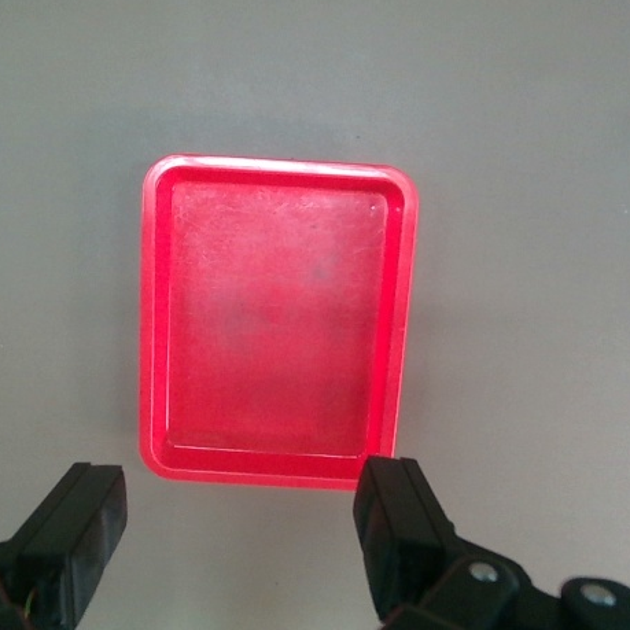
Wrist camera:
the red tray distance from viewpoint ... 55.0 centimetres
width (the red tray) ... 26.4 centimetres
